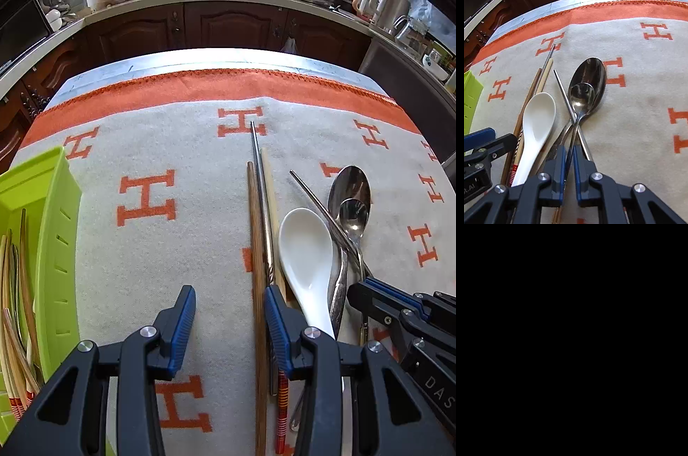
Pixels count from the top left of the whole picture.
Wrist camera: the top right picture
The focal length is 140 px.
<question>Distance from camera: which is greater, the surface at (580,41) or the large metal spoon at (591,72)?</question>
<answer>The surface at (580,41)</answer>
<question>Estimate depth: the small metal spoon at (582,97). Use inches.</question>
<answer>5.2 in</answer>
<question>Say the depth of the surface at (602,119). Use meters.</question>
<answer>0.134 m</answer>
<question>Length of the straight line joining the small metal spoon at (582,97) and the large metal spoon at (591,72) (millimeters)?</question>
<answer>27 mm</answer>
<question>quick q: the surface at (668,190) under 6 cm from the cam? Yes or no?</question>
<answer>No</answer>
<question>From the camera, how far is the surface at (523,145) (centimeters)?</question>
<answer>14.7 cm</answer>
